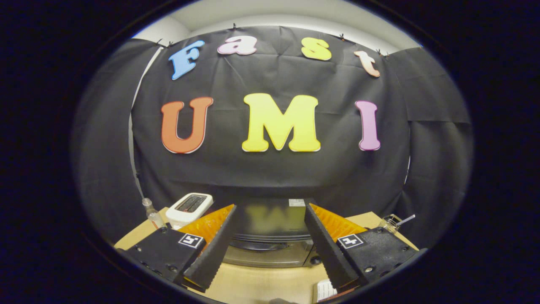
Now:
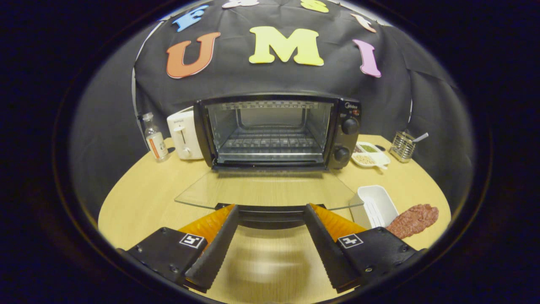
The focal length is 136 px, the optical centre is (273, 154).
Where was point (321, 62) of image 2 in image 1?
[318, 147]
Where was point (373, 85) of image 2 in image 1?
[370, 159]
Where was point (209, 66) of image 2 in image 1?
[202, 148]
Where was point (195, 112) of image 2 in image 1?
hidden
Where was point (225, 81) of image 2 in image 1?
[218, 169]
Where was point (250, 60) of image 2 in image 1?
[243, 147]
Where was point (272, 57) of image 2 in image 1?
[266, 144]
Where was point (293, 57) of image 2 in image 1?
[288, 143]
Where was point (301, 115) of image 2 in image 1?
hidden
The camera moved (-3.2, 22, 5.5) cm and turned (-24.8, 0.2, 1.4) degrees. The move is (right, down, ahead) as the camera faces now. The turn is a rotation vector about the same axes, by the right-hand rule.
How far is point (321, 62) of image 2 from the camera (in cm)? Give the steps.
In image 1: (318, 147)
Lens distortion: too large to triangulate
Depth ~ 48.9 cm
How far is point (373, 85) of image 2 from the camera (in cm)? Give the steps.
In image 1: (370, 159)
Lens distortion: too large to triangulate
Depth ~ 51.8 cm
